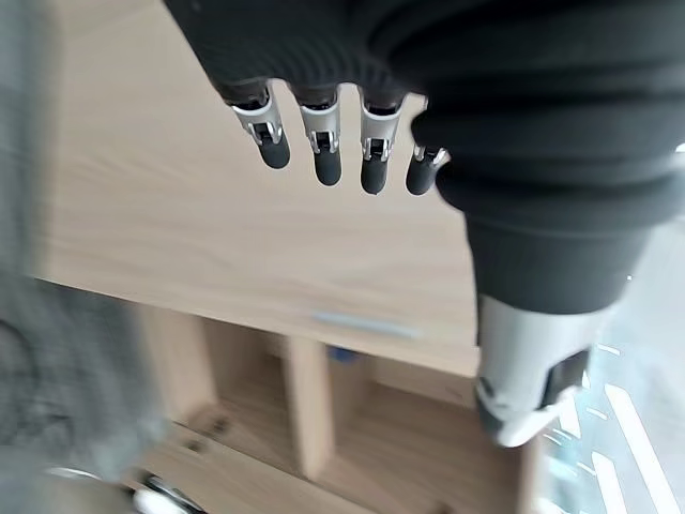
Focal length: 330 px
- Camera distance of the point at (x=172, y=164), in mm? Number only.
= 521
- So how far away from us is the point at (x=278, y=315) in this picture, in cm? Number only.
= 50.9
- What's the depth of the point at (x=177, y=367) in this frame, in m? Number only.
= 0.836
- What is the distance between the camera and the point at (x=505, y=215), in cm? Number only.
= 6.2
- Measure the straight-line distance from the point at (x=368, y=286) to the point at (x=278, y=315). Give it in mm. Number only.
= 155
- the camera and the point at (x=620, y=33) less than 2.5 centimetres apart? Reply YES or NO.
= NO
